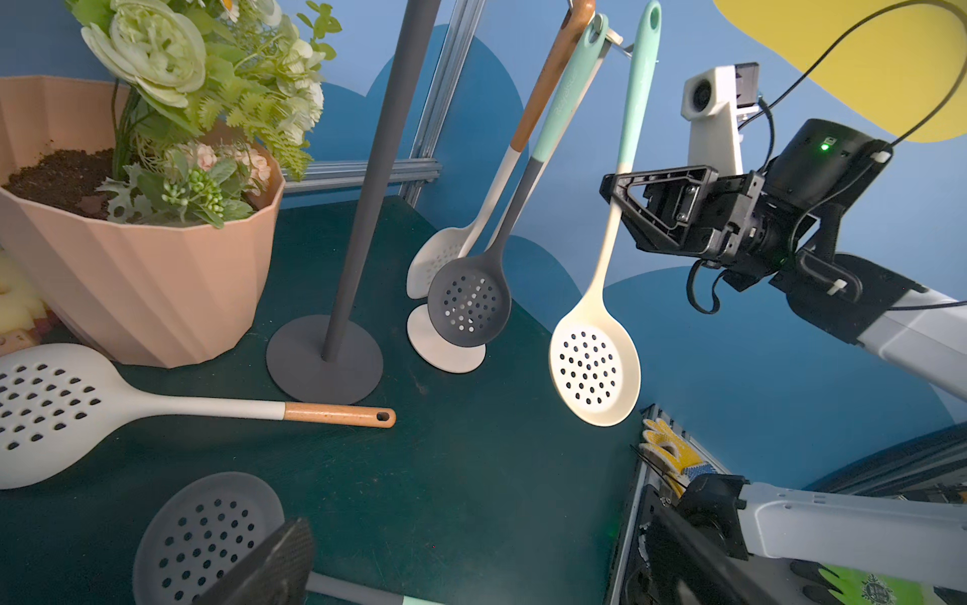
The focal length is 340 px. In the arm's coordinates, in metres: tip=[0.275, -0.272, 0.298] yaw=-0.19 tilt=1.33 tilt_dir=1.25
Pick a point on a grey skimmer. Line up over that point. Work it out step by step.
Grey skimmer: at (468, 305)
Spot straight below the gripper: below the picture
Error right in the picture ≈ 0.063 m
Error up in the picture ≈ 0.292 m
Picture right, in the arm's axes = (cos(yaw), sin(yaw)) = (cos(-0.19), sin(-0.19)) = (0.982, -0.189)
Picture up, in the arm's axes = (-sin(yaw), cos(yaw)) = (0.189, 0.982)
Move = error right * picture right + error up * picture up = 0.063 * (0.982, -0.189) + 0.292 * (0.189, 0.982) = (0.117, 0.275) m
Target = tip + move = (0.275, -0.272) + (0.117, 0.275) = (0.392, 0.003) m
Distance to move = sqrt(0.117^2 + 0.275^2) = 0.299 m
Lined up before moving (within 0.02 m)? 0.299 >= 0.02, so no
